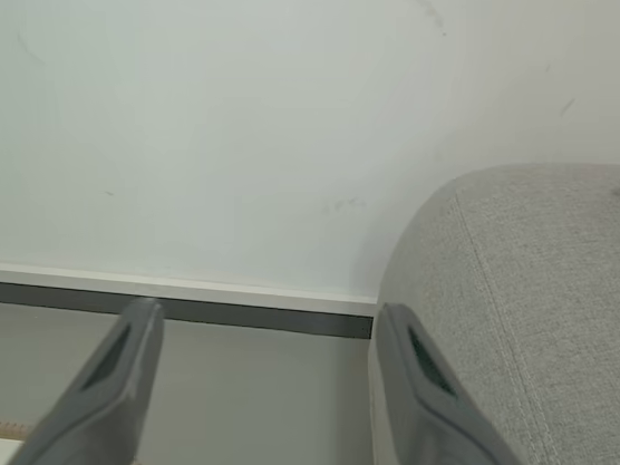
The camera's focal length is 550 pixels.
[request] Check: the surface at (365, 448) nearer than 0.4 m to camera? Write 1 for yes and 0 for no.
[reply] 0
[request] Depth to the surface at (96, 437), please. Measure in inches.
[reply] 2.9 in.
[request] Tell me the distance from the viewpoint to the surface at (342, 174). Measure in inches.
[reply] 25.8 in.
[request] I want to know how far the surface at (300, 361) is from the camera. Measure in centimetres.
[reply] 73.1 cm.
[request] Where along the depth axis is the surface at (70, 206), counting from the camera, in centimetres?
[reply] 69.5 cm.
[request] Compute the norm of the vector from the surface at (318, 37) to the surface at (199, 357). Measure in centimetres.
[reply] 42.9 cm.
